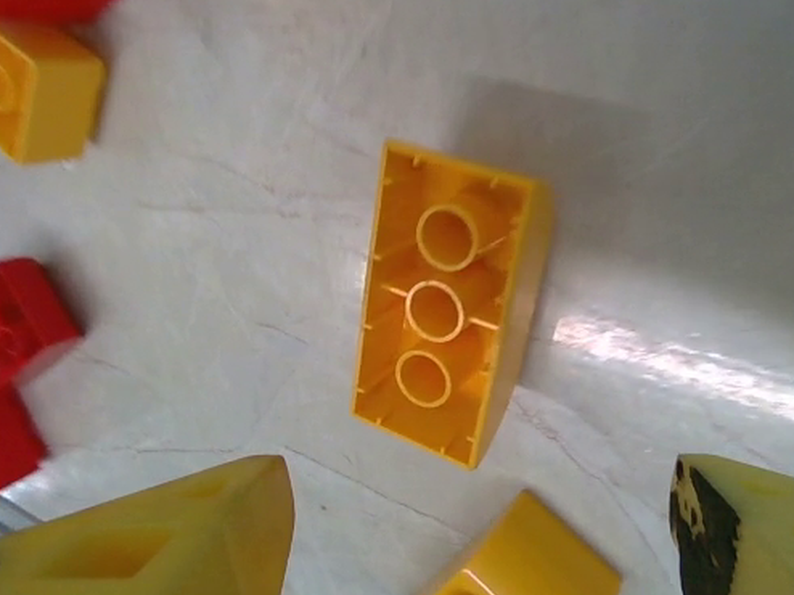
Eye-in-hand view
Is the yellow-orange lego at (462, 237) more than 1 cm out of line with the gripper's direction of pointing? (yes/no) Yes
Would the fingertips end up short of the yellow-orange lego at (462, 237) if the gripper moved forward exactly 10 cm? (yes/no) No
